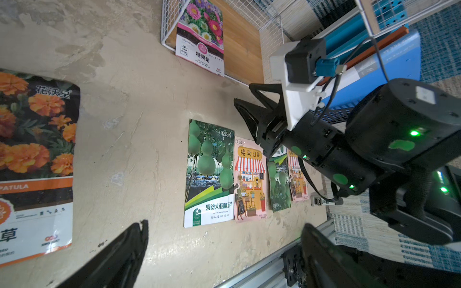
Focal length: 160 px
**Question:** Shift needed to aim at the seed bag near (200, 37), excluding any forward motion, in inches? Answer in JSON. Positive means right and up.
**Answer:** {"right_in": -1.8, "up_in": 4.5}

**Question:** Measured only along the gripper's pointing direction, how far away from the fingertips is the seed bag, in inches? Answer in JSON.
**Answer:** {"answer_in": 12.7}

